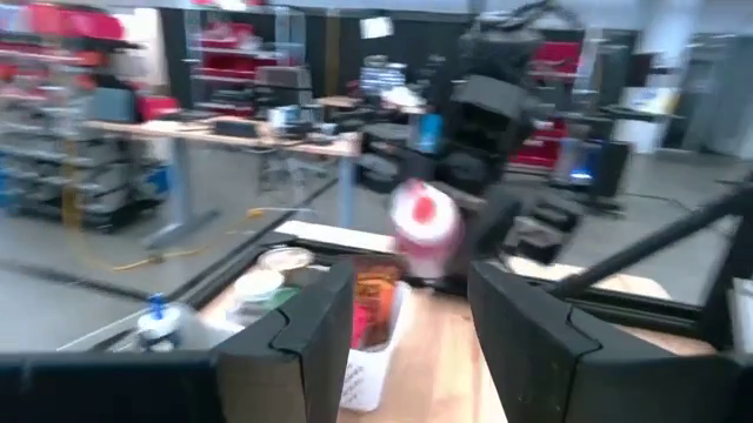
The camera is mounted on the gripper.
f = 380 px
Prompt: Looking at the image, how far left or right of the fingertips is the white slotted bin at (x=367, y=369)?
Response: Left 0.9 inches

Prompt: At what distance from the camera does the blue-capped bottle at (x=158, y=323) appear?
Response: About 14.4 inches

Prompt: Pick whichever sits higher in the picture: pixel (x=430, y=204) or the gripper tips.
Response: Pixel (x=430, y=204)

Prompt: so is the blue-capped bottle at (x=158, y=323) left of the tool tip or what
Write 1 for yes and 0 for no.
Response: 1

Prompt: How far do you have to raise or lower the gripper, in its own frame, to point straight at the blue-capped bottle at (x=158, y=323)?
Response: Down 6.7 inches

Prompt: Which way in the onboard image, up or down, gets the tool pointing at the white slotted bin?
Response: Down

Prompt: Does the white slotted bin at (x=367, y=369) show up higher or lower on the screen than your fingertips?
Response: Lower

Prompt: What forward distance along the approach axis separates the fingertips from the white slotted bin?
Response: About 8.1 inches

